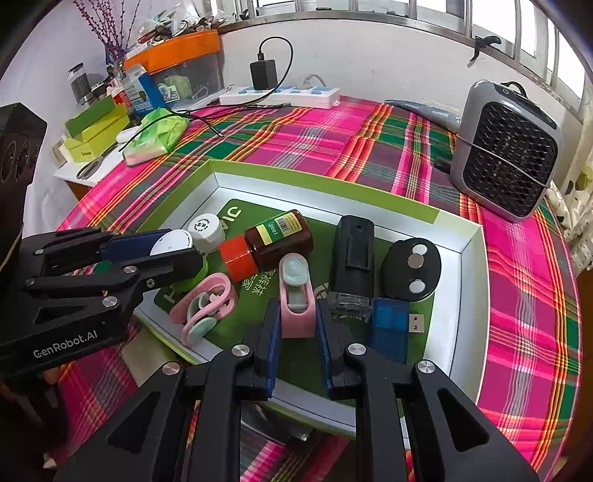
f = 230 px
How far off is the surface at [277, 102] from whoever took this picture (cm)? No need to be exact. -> 37 centimeters
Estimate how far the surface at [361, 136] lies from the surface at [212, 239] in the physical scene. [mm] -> 239 millimeters
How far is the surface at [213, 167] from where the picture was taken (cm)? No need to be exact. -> 20 centimeters
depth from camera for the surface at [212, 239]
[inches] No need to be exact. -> 6 inches
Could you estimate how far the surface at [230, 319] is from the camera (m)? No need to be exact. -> 0.14 meters
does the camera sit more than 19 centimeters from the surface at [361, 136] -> yep
